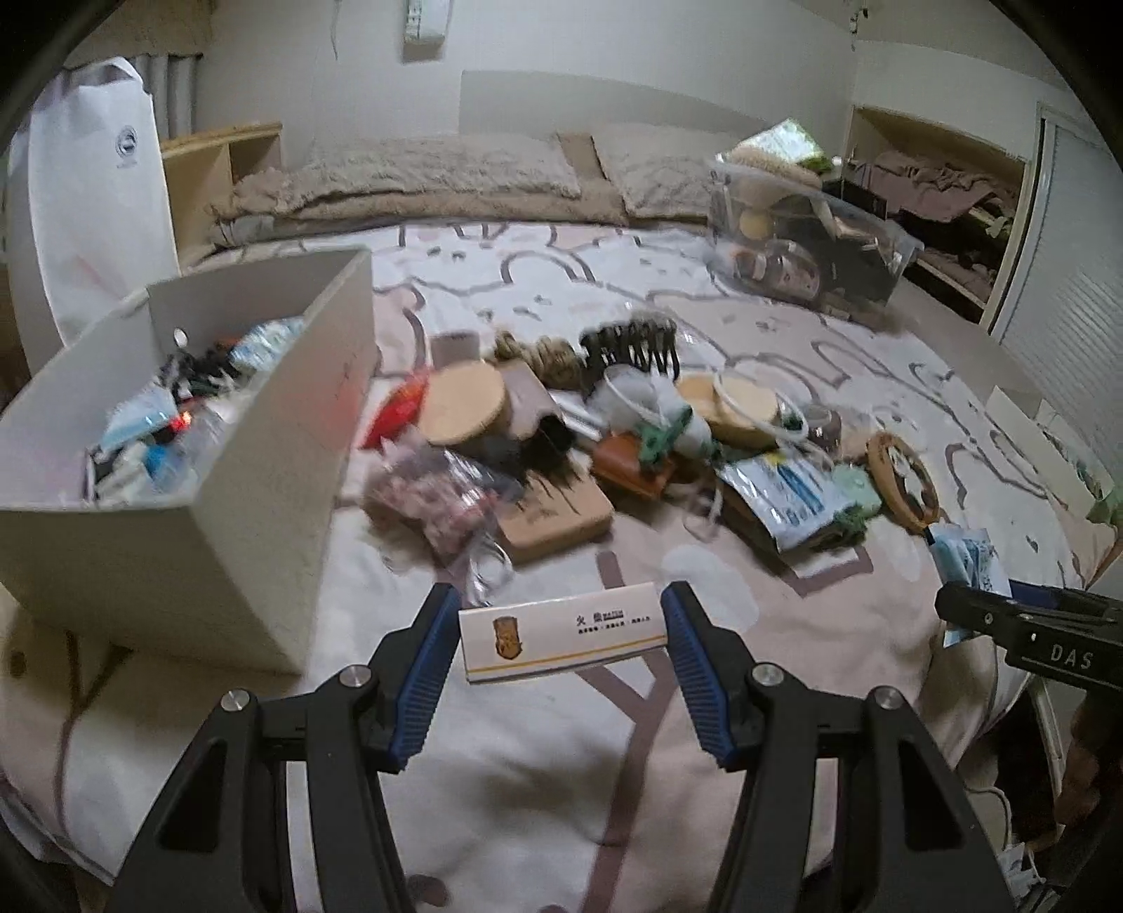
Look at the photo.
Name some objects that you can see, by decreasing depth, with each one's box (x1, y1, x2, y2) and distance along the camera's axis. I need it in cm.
- beige pillow: [592, 124, 742, 219], 80.2 cm
- beige pillow: [209, 133, 628, 248], 80.0 cm
- beige pillow: [210, 134, 581, 219], 75.5 cm
- clear plastic bin: [708, 155, 924, 320], 53.7 cm
- round wooden disc: [675, 373, 779, 449], 26.9 cm
- round wooden disc: [417, 361, 507, 447], 26.4 cm
- brown leather case: [591, 433, 676, 500], 25.0 cm
- round wooden disc: [867, 432, 940, 534], 24.6 cm
- beige wooden block: [499, 466, 614, 563], 23.0 cm
- clear plastic bag: [365, 442, 522, 563], 22.0 cm

